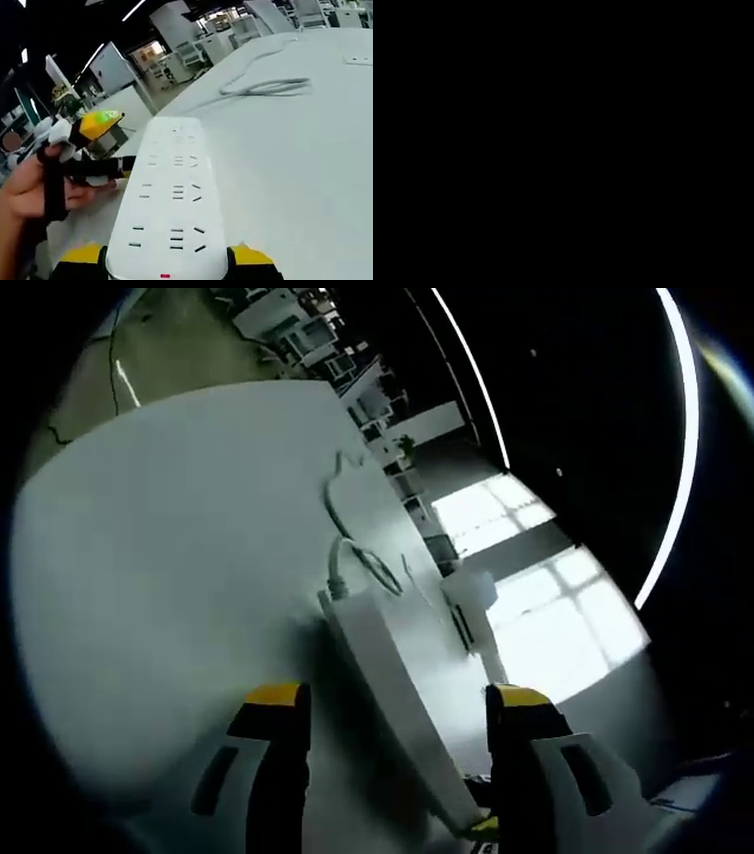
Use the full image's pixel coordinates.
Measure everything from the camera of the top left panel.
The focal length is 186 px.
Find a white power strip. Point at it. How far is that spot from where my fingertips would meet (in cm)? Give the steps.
Where the fingertips would meet: at (182, 239), depth ≈ 12.8 cm
White power strip: at (171, 196), depth ≈ 13.3 cm
Forward = object depth − fingertip depth = 13.3 − 12.8 = 0.5 cm
Right of the fingertips ≈ -0.7 cm
Down from the fingertips ≈ -3.2 cm
Distance = √(forward² + right² + down²) = √(0.5² + (-0.7)² + (-3.2)²) = 3.3 cm
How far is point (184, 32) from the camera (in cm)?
501.6
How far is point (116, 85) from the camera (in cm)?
242.3
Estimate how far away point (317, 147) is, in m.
0.138
